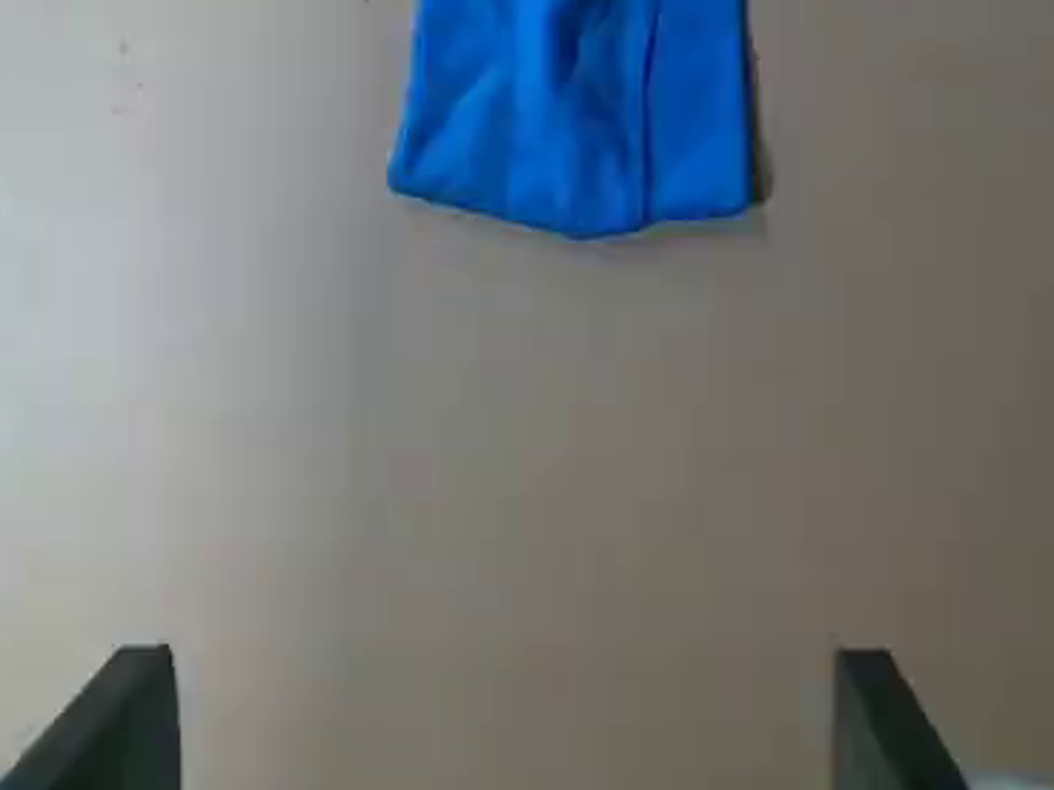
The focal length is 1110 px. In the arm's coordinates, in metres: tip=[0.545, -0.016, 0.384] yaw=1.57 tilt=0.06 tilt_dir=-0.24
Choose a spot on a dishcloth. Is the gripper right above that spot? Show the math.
Dishcloth: at (574, 52)
Where the gripper would land: (569, 248)
Offset right in the picture ≈ 0.003 m
Offset up in the picture ≈ 0.091 m
Picture right, in the arm's axes = (cos(yaw), sin(yaw)) = (cos(1.57), sin(1.57)) = (0.001, 1.000)
Picture up, in the arm's axes = (-sin(yaw), cos(yaw)) = (-1.000, 0.001)
Move = offset right × picture right + offset up × picture up = 0.003 × (0.001, 1.000) + 0.091 × (-1.000, 0.001) = (-0.091, 0.003) m
New position = tip + move = (0.545, -0.016) + (-0.091, 0.003) = (0.454, -0.013) m
Distance to move = √((-0.091)² + 0.003²) = 0.091 m
Lined up (within 0.02 m)? 0.091 ≥ 0.02, so no
